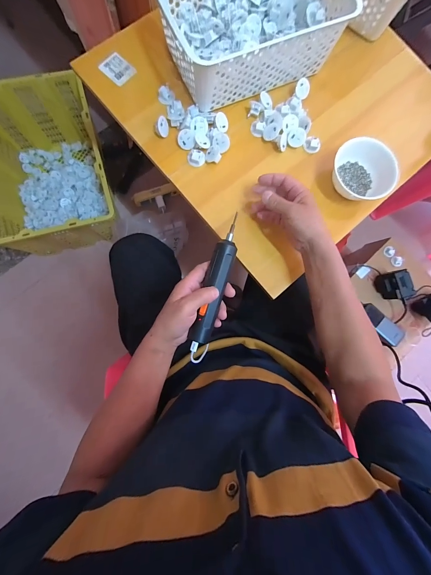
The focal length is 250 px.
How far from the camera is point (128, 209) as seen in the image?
38.02 inches

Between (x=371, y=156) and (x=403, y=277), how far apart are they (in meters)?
0.386

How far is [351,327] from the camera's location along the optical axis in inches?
14.43

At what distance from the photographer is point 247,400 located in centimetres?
34.4

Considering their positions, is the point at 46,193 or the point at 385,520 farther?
the point at 46,193

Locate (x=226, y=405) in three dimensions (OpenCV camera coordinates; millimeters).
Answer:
(14, 157, 334)

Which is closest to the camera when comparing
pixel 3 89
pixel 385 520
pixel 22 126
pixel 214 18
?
pixel 385 520

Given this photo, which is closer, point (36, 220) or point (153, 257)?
point (153, 257)

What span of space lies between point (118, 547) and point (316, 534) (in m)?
0.153

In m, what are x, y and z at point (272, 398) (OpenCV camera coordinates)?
(0.080, 0.156, 0.351)

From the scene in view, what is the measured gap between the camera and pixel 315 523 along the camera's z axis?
0.194 metres

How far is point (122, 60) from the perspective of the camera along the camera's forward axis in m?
0.492

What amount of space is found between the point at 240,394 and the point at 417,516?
0.669 feet

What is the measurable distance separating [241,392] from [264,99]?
0.530 metres

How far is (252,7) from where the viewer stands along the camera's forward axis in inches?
18.20

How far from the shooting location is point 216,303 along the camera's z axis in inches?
15.20

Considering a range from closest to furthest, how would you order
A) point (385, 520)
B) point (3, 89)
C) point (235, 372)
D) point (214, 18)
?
point (385, 520) → point (235, 372) → point (214, 18) → point (3, 89)

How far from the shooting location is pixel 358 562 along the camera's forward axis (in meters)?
0.170

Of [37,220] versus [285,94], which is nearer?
[285,94]

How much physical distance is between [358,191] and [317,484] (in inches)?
19.26

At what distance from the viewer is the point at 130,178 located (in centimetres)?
96.7

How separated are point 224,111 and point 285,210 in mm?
259

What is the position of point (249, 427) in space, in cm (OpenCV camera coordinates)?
(4.1, 16.7, 29.9)
